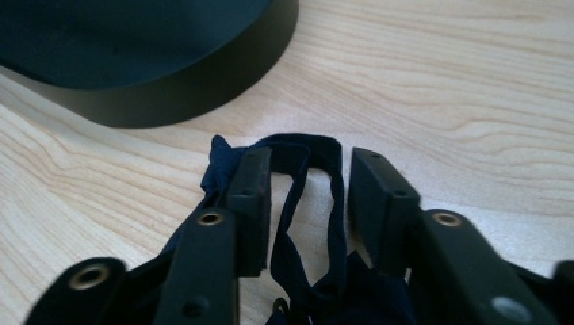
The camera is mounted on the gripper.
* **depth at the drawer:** can't see any drawer
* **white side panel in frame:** NO
* **depth to the dark fabric strap:** 113 millimetres
* **the surface at (543, 88) range from camera:** 124 millimetres
